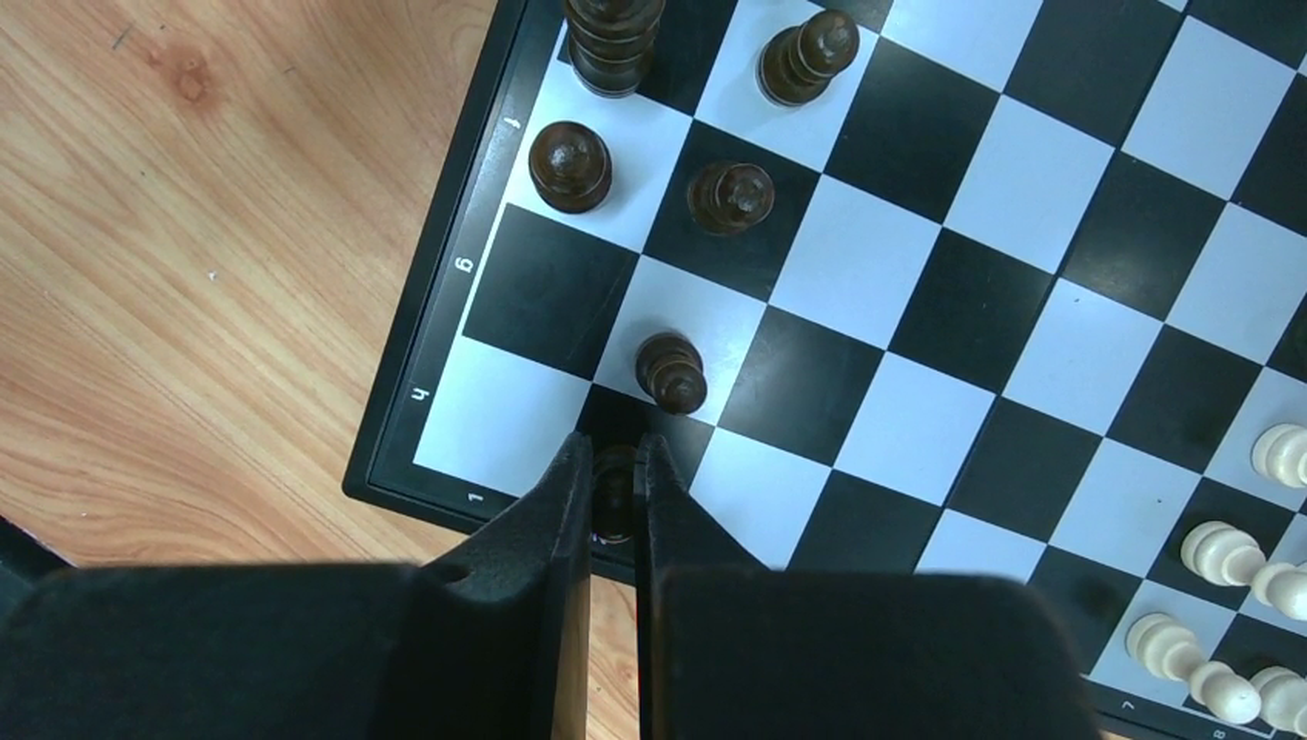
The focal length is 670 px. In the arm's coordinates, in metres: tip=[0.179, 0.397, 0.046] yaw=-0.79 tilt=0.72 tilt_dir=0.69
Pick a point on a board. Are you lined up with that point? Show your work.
Board: pixel (996, 327)
Spot straight below the gripper: (619, 442)
Offset right in the image: about 0.092 m
Offset up in the image: about 0.027 m
Image right, in the arm's axes = (cos(yaw), sin(yaw)) = (cos(-0.79), sin(-0.79)) = (0.704, -0.710)
Image up, in the arm's axes = (-sin(yaw), cos(yaw)) = (0.710, 0.704)
Move = offset right * image right + offset up * image up = 0.092 * (0.704, -0.710) + 0.027 * (0.710, 0.704) = (0.084, -0.046) m
Goal = tip + move = (0.179, 0.397) + (0.084, -0.046) = (0.263, 0.351) m
Distance to move = sqrt(0.084^2 + (-0.046)^2) = 0.096 m
Lined up (within 0.02 m)? 0.096 >= 0.02, so no
